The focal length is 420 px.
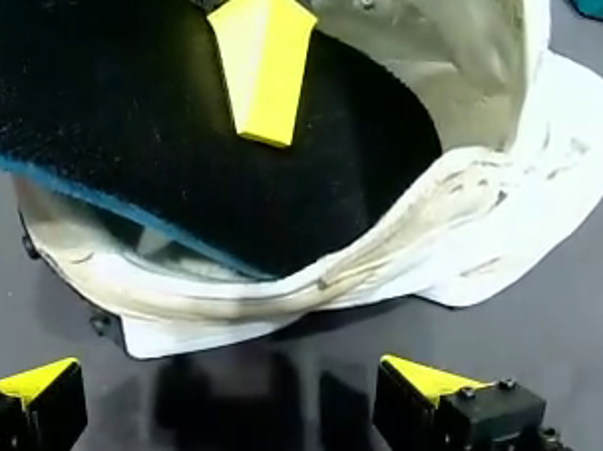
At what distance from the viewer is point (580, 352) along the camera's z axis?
187 mm

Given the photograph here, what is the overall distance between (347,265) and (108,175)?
2.49 inches

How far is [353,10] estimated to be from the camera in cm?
13.1

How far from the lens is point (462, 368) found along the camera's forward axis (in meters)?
0.184

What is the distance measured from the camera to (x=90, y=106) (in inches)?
2.54

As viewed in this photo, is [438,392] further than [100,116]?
Yes

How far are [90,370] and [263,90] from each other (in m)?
0.156

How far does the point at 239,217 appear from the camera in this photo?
9.3 centimetres

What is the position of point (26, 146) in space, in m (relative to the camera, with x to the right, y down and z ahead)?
(-0.042, -0.012, 0.054)

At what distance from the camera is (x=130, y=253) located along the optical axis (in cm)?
10.3

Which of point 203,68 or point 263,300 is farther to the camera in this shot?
point 263,300

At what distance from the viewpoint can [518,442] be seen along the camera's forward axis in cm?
7.1

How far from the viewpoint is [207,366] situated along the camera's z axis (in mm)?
179

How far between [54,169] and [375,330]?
16.1cm

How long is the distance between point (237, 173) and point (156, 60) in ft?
0.103

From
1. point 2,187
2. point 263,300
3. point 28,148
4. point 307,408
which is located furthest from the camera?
point 2,187

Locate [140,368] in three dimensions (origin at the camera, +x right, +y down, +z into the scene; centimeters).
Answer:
(-7.2, 6.7, 17.6)
